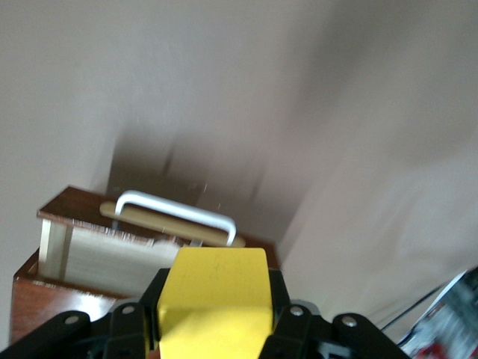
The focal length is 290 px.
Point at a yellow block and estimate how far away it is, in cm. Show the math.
Location: (214, 304)
Endpoints: (158, 303), (271, 303)
Span in the image = 271 − 158 = 113 px
True span ≈ 4.5 cm
Depth = focal length × true span ÷ span in the image = 290 × 4.5 ÷ 113 = 11.5 cm
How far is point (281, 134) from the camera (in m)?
0.51
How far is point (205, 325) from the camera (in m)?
0.12
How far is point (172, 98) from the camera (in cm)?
47.9
